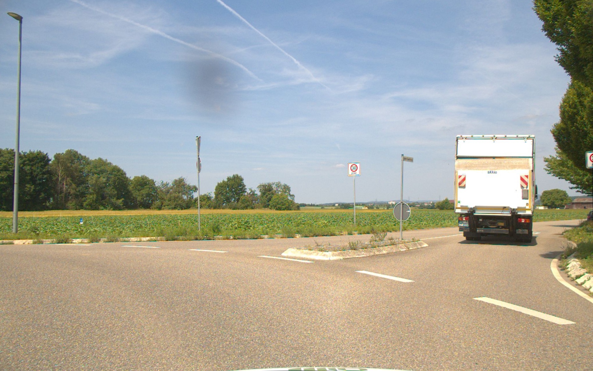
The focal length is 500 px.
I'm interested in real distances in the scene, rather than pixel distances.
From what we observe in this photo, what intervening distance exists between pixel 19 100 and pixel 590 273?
19.3m

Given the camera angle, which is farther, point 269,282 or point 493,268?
point 493,268

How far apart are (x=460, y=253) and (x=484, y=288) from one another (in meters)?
5.94

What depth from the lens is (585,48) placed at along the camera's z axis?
957 centimetres

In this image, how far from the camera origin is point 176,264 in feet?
35.8

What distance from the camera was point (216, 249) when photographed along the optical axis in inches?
596

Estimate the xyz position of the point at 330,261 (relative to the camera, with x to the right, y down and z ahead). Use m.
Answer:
(0.70, 1.79, 11.91)

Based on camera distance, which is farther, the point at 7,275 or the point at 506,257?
the point at 506,257

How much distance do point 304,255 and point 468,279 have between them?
468 cm

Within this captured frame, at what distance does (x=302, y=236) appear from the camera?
21.0m

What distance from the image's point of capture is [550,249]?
15015 mm

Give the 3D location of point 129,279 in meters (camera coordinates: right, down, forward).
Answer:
(-2.99, 1.60, 8.67)

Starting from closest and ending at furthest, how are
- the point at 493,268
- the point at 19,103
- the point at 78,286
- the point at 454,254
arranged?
the point at 78,286 → the point at 493,268 → the point at 454,254 → the point at 19,103

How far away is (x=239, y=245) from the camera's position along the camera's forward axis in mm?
16667

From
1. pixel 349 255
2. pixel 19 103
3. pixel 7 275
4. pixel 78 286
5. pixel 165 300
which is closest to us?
pixel 165 300

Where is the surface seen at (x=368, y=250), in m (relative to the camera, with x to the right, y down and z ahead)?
(1.80, 1.74, 13.38)

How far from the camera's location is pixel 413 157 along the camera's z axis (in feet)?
56.4

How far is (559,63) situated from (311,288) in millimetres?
7692

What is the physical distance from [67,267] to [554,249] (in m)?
13.3

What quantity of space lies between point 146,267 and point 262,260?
278 cm

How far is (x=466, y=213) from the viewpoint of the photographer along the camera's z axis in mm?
17433

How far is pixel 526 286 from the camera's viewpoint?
831 cm

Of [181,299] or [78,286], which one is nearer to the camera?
[181,299]
